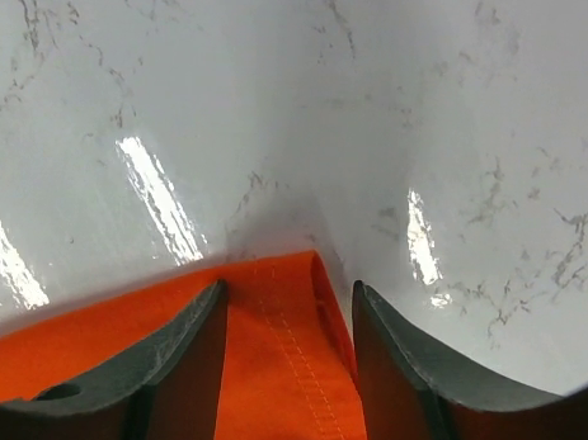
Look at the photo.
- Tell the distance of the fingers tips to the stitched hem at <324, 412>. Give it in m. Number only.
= 0.049
